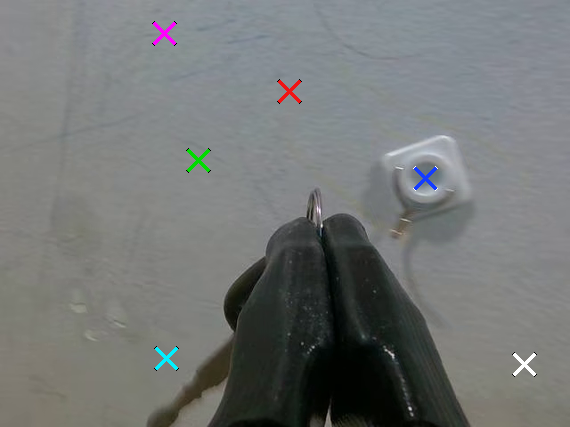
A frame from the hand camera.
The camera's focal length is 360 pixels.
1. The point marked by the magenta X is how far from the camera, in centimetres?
25.9
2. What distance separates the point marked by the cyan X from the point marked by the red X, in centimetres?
22.3
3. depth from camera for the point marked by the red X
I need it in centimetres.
23.4
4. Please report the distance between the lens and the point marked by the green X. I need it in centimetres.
25.9
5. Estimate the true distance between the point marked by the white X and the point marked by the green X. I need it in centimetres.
24.1
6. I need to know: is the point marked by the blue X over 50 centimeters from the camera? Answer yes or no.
no
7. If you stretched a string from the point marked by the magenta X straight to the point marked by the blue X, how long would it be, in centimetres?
20.7
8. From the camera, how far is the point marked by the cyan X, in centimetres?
28.3
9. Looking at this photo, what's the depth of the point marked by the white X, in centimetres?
20.4
